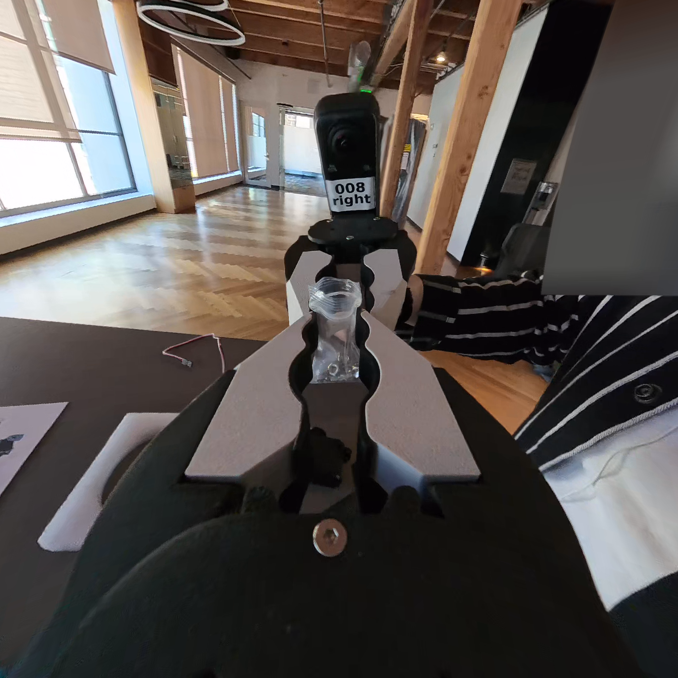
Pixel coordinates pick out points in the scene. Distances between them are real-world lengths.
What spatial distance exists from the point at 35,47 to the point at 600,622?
5.747m

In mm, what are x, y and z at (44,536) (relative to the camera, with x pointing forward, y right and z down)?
(200, -208, 140)

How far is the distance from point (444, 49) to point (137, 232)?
568.4cm

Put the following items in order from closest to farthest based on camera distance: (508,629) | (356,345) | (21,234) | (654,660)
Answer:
(508,629) → (356,345) → (654,660) → (21,234)

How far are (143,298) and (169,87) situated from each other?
4620mm

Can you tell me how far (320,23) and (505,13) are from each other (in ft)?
17.378

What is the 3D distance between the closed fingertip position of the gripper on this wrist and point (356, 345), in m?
0.026

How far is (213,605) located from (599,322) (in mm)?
357

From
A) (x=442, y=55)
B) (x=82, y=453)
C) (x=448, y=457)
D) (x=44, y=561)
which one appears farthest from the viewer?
(x=442, y=55)

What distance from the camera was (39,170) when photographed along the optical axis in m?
3.449

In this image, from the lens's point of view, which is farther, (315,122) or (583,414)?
(583,414)

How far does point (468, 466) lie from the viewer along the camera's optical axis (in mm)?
65

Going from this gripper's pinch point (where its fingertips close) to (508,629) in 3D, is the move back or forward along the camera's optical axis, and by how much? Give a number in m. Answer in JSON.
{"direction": "back", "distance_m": 0.112}

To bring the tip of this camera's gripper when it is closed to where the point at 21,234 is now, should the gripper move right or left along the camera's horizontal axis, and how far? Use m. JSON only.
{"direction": "left", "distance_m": 3.354}

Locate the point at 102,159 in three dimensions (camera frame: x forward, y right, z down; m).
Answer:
(4.383, -3.637, -2.772)

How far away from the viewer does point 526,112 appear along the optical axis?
3.612 meters

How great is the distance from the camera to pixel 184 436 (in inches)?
2.87

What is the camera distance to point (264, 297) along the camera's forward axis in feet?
9.417

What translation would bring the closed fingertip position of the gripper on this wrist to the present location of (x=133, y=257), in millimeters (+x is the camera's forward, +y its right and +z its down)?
(3216, -2435, -954)

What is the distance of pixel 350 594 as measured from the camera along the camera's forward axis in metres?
0.044

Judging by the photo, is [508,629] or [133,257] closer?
[508,629]

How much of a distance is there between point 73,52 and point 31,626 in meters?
5.967

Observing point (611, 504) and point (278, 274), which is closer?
point (611, 504)

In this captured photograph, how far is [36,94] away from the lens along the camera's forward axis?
129.52 inches

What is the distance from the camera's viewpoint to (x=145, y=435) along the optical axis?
0.281 meters

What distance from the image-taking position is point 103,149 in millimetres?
4356

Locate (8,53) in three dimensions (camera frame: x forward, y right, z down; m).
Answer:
(2.983, -3.465, -2.994)
